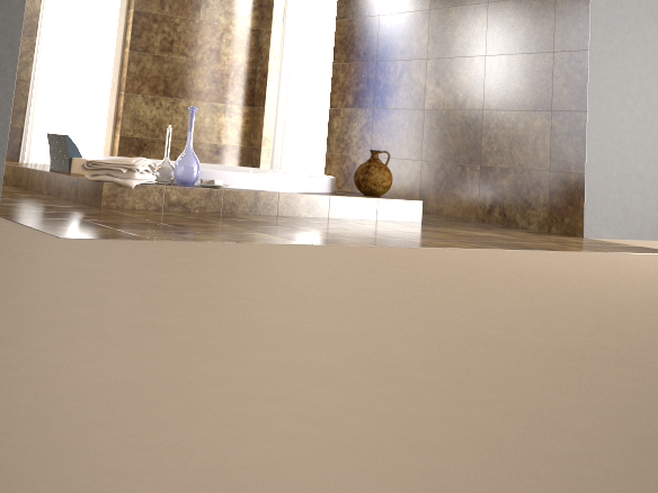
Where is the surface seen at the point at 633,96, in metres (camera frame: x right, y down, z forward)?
(1.84, -0.89, 5.93)

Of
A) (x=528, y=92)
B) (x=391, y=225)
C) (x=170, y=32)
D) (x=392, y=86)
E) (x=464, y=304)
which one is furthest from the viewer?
(x=170, y=32)

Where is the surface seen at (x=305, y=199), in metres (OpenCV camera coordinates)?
(-0.12, -0.25, 5.42)

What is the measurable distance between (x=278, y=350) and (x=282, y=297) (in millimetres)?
626

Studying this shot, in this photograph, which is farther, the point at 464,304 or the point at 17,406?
the point at 464,304

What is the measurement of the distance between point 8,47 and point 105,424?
2.88 m

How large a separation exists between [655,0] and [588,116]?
962 mm

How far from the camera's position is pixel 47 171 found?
213 inches

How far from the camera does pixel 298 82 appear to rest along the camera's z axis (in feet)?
26.7

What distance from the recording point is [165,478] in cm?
110

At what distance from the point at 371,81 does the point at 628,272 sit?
3.83 m

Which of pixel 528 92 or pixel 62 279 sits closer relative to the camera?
pixel 62 279

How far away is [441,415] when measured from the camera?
147 cm

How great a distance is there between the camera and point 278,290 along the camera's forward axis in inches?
99.8

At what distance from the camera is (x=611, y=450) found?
1.38m

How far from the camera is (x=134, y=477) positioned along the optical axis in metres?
1.09

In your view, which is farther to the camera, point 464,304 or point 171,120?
point 171,120

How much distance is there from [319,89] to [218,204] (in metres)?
3.83

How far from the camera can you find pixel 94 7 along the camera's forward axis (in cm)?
782

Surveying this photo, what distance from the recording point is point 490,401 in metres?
1.58

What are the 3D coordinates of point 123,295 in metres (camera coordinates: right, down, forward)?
(-0.45, 0.10, 2.24)

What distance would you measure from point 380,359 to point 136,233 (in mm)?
2017

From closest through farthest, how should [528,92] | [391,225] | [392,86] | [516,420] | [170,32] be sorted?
[516,420] < [391,225] < [528,92] < [392,86] < [170,32]
